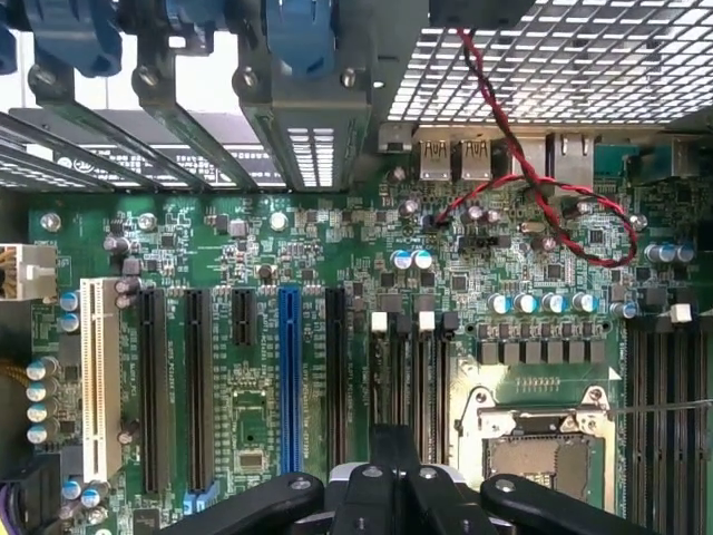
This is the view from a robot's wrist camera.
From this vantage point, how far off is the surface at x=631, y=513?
Approximately 21.1 cm.
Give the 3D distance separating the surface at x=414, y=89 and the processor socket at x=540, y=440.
Approximately 16.9 cm.
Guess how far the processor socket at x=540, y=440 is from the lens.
Approximately 20.7 cm.
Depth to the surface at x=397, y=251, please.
Approximately 20.1 cm.
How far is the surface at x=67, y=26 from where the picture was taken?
Approximately 7.6 cm.
